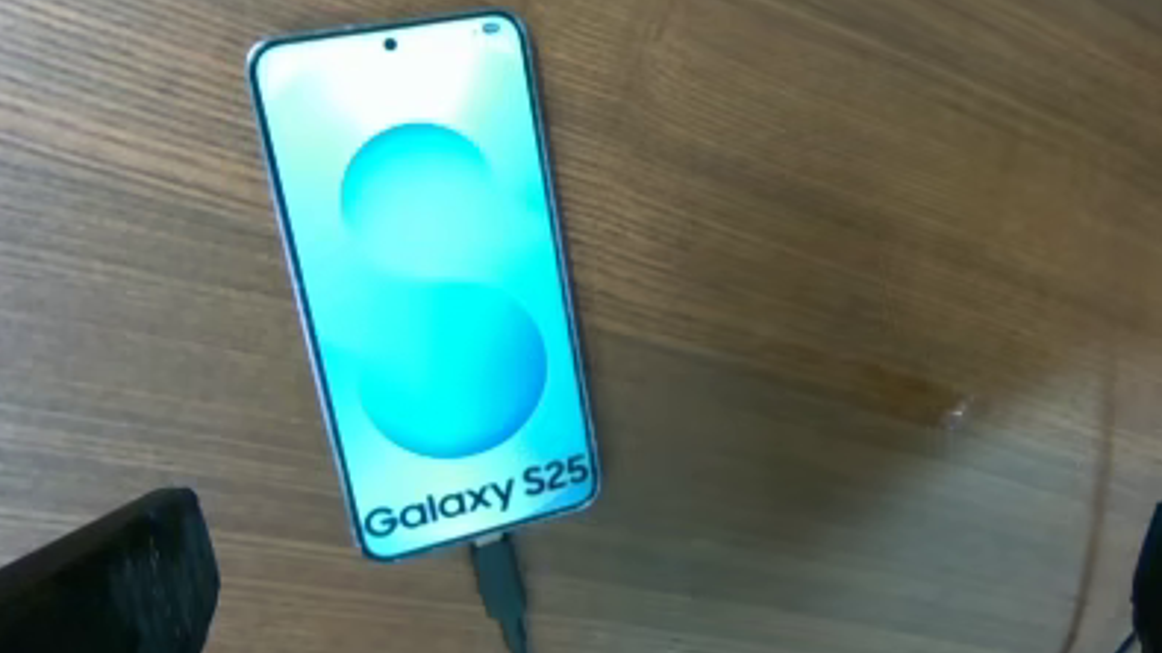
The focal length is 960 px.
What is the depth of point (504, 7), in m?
0.26
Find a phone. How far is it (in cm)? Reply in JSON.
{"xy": [401, 104], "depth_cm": 24.7}
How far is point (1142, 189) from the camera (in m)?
0.35
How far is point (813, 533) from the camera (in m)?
0.32
